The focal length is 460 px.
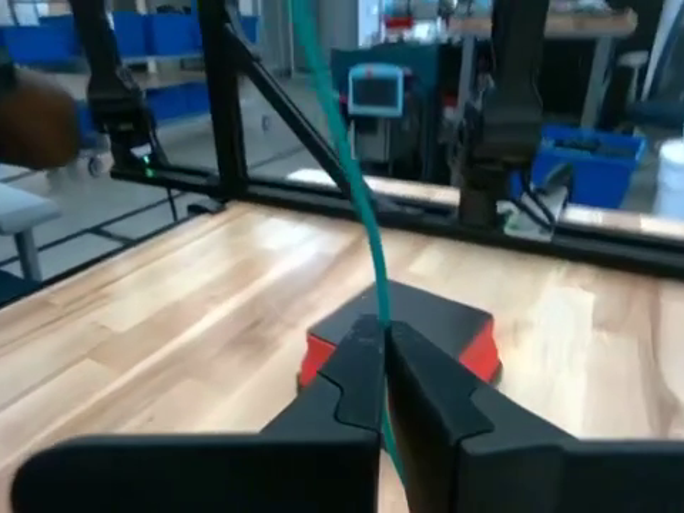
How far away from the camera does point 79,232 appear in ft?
7.964

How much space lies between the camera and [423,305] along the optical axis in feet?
1.075

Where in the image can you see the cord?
[381, 274]

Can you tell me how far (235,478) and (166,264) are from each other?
20.27 inches

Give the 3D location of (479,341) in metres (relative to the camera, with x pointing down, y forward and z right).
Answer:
(0.055, 0.299, 0.089)

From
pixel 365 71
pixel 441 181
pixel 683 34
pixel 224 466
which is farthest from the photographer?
pixel 683 34

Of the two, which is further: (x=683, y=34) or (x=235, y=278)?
(x=683, y=34)

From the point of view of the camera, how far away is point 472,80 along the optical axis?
226.2 cm

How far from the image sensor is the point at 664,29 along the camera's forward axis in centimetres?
296.2

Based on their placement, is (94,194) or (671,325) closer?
(671,325)

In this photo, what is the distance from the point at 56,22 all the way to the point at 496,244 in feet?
10.930

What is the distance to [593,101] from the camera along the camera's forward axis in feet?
6.893

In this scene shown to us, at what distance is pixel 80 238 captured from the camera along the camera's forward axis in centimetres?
235.2

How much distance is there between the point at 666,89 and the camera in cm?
306.2

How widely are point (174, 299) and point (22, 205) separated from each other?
1.587ft

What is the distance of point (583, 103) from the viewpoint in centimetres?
234.6

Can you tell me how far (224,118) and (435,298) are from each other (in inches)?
17.56

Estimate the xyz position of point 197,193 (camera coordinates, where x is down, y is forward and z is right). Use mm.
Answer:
(-100, 730, -229)
